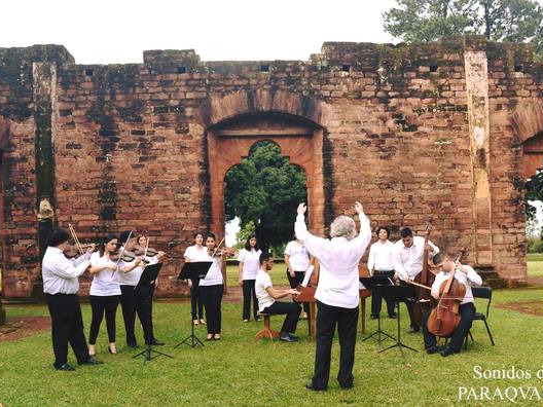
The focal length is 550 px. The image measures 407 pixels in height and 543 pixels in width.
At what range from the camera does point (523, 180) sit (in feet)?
47.5

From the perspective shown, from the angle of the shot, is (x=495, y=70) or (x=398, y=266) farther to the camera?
(x=495, y=70)

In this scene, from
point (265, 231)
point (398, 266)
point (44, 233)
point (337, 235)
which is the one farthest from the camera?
point (265, 231)

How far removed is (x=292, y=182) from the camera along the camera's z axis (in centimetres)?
3084

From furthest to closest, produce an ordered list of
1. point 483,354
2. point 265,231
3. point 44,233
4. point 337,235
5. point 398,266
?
point 265,231
point 44,233
point 398,266
point 483,354
point 337,235

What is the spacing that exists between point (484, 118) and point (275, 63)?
5687 millimetres

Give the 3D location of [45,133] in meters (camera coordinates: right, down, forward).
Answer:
(-5.74, -1.79, 13.86)

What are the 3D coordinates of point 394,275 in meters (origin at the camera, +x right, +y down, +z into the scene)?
(2.03, 1.20, 9.03)

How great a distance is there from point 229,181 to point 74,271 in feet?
73.9

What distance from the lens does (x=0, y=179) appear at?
14358 mm

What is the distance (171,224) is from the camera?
1381cm

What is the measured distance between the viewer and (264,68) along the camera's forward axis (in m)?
14.2

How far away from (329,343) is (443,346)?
237cm

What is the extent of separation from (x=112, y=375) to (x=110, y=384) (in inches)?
15.3

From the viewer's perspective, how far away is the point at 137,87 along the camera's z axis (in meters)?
14.1

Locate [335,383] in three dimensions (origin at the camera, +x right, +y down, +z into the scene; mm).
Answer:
(680, 1908, 5777)

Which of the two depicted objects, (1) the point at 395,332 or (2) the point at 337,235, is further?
(1) the point at 395,332

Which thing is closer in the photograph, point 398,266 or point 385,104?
point 398,266

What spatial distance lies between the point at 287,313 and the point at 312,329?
459 mm

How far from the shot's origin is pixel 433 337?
7.17 m

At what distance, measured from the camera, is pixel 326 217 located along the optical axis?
13.9 m

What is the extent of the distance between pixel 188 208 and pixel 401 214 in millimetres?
5450

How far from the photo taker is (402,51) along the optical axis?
14496 mm
